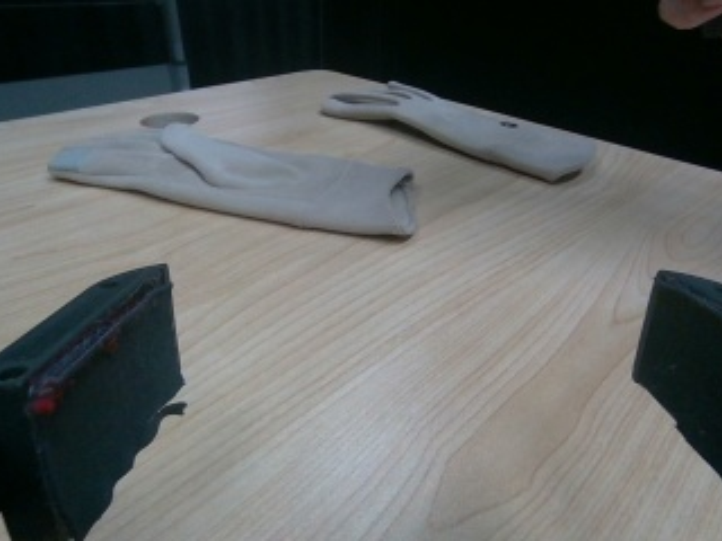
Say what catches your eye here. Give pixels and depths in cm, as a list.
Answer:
- nearer-centre glove [256,174]: 31.0 cm

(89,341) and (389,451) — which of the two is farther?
(389,451)

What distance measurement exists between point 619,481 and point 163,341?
0.455ft

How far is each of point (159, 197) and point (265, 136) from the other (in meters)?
0.128

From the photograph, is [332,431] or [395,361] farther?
[395,361]

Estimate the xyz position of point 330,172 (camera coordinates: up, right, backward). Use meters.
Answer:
(0.063, -0.020, -0.315)

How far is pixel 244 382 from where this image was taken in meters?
0.177

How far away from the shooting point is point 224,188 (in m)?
0.305

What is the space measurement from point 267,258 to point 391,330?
80 mm

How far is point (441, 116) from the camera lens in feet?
1.320

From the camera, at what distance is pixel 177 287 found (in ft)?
0.734

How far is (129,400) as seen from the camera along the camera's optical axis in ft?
0.248

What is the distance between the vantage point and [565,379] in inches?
7.20

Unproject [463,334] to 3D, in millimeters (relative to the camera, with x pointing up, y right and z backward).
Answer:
(-27, 42, -203)

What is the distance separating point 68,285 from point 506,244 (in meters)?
0.218

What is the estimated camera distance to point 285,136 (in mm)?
404

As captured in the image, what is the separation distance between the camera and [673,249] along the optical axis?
0.873 ft

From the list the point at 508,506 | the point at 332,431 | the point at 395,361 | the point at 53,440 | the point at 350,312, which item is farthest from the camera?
the point at 350,312
